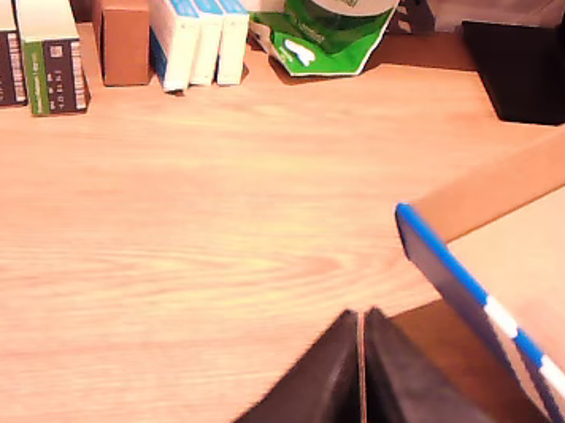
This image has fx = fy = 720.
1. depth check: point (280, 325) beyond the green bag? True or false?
False
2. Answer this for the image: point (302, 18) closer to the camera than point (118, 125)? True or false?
False
